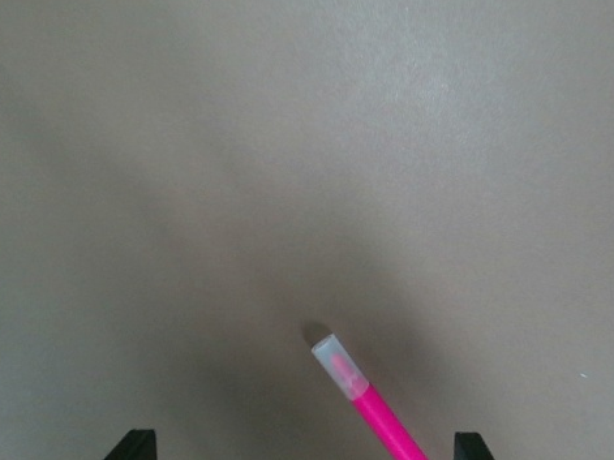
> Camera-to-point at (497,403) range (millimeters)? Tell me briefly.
Around 275 mm.
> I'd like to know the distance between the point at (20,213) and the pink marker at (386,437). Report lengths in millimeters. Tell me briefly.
Close to 246 mm.
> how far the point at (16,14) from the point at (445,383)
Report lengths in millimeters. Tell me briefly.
My estimate is 309 mm.
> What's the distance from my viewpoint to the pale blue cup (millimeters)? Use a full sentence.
I'd need a view that shows the pale blue cup, and this one doesn't.
